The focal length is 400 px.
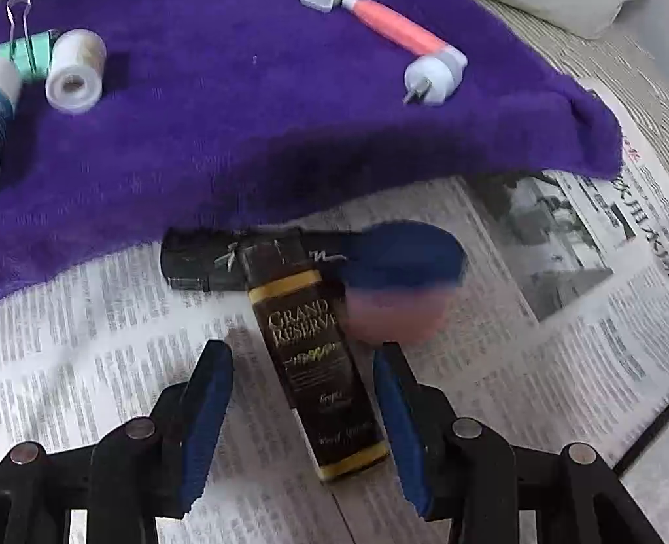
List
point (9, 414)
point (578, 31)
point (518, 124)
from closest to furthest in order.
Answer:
point (9, 414), point (518, 124), point (578, 31)

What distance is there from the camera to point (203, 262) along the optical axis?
12.5cm

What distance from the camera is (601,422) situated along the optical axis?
12.7 cm

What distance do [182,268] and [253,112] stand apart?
0.082 m

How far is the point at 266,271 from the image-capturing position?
117mm

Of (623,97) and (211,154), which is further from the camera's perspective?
(623,97)

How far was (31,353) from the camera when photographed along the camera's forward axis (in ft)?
0.368

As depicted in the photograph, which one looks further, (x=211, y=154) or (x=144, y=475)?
(x=211, y=154)

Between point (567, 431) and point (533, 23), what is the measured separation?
32.0 cm

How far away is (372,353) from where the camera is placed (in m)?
0.127

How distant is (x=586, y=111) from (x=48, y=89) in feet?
0.851

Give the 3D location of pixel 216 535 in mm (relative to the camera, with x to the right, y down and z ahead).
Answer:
(-34, 81, 99)

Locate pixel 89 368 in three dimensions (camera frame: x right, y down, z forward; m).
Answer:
(-0.082, 0.034, 0.115)

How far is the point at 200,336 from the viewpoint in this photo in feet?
0.415

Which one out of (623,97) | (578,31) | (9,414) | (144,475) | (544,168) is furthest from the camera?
(578,31)

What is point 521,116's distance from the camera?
0.147 metres

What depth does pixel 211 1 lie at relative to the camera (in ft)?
0.668

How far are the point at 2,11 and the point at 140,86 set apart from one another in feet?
0.475

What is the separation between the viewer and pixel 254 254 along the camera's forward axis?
4.64 inches

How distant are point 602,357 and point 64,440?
0.683 ft

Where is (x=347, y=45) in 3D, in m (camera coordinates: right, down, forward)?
(0.009, -0.125, 0.197)

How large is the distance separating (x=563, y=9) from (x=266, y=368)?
36.8 cm

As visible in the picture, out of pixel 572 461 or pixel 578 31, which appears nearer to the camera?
pixel 572 461
